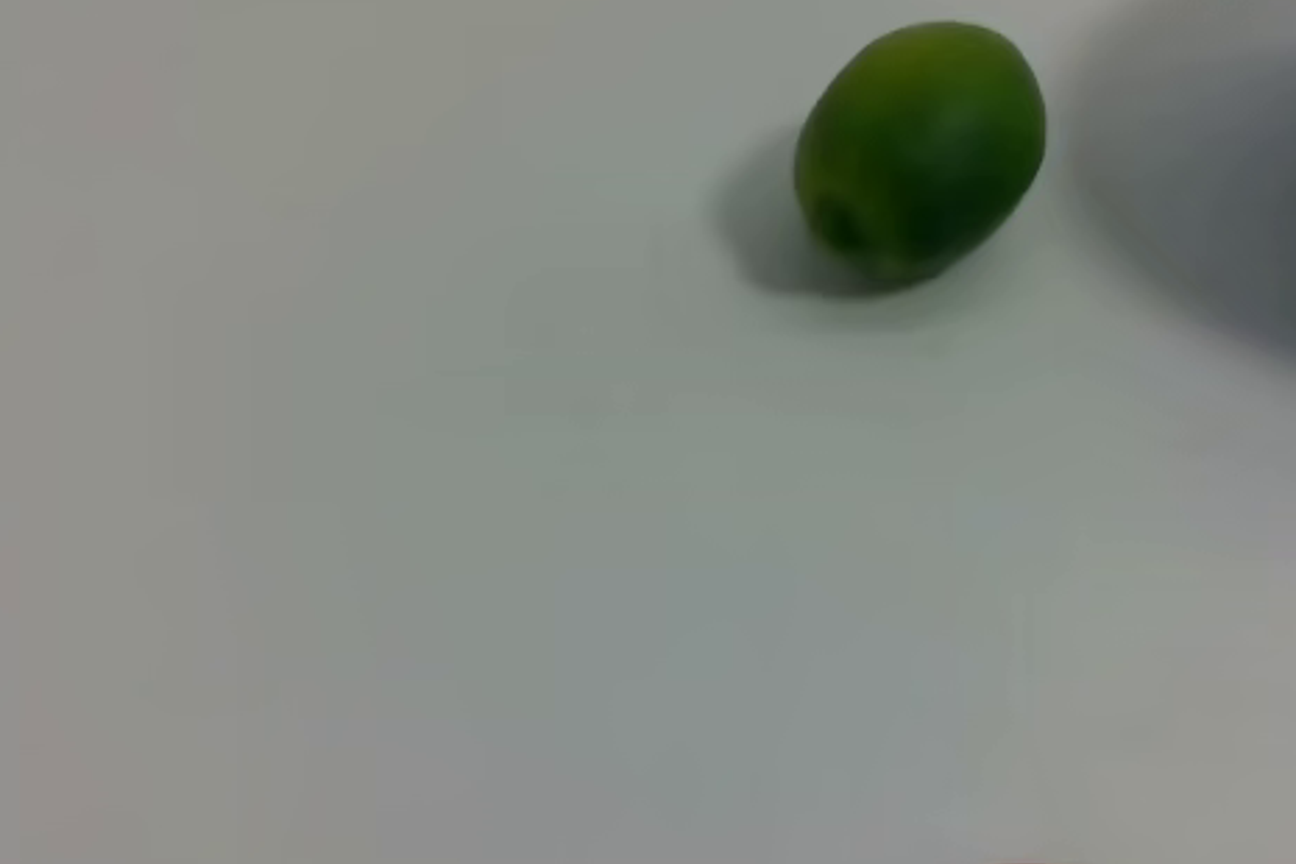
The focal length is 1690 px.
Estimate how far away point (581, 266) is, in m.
0.489
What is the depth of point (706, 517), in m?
0.426
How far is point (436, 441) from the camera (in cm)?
44.5
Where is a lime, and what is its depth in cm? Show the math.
Position in the image: (921, 137)
Opposite edges: (824, 245), (1018, 52)
Size in pixels = √((1018 - 824)² + (245 - 52)²) = 274 px
Physical size ≈ 7.4 cm
Distance from the camera = focal length × physical size / size in pixels = 1690 × 7.4 / 274 = 45.6 cm
